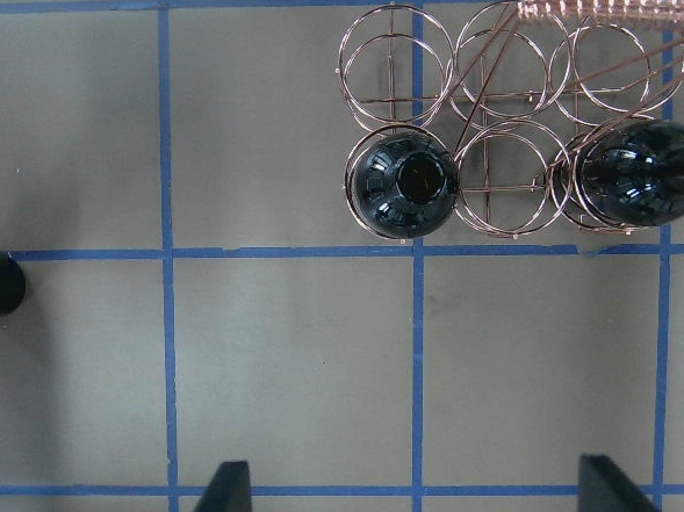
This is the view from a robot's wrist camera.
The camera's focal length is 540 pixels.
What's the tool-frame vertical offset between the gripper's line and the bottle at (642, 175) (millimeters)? Up 102 mm.
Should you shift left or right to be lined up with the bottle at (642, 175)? Right.
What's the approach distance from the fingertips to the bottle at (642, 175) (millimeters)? 190 mm.
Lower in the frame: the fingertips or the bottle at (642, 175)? The fingertips.
